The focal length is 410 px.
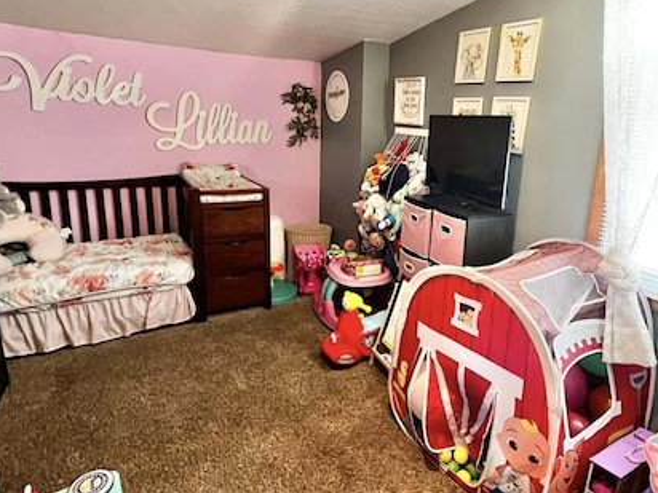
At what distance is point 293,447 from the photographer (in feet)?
6.14

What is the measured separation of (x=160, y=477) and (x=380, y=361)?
115 cm

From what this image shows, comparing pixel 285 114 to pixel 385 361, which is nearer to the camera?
pixel 385 361

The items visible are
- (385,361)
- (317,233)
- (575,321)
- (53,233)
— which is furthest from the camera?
(317,233)

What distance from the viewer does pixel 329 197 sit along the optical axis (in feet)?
12.1

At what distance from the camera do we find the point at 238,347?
266 cm

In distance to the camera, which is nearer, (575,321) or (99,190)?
(575,321)

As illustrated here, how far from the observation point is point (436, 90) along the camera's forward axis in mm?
2554

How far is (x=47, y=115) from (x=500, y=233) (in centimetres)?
301

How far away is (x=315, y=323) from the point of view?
2945 mm

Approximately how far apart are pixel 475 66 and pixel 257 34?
1.50m

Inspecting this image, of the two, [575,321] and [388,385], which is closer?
[575,321]

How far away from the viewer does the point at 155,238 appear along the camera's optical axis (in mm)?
3239

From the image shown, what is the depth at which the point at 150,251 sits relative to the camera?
2.96 meters

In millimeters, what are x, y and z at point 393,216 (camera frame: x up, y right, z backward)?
(199, 422, -2573)

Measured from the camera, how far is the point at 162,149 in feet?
10.8

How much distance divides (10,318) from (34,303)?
0.51 feet

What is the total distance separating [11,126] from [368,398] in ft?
9.22

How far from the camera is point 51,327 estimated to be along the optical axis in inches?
104

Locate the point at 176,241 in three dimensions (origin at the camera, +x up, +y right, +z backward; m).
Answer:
(0.05, -1.08, -3.19)

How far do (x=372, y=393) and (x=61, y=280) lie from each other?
1873 millimetres

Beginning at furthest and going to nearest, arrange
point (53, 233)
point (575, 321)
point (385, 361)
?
point (53, 233), point (385, 361), point (575, 321)

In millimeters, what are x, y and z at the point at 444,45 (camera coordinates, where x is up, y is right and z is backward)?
(1270, 735, -2441)
